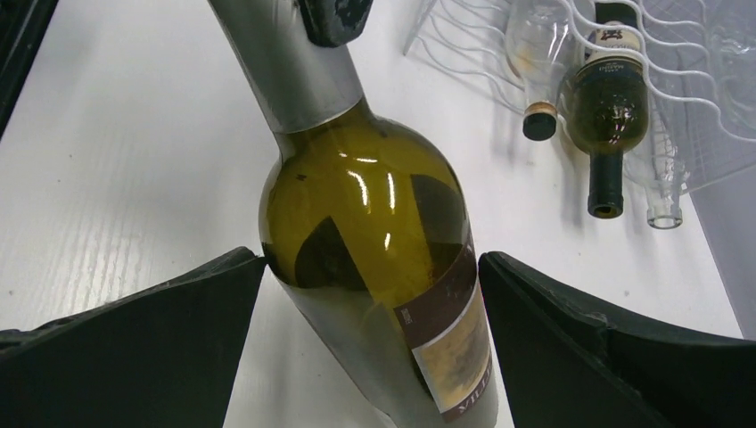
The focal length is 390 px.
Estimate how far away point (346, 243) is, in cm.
10.8
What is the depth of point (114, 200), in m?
0.247
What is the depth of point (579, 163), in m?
0.438
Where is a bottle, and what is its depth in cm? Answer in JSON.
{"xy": [365, 238], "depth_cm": 10.7}
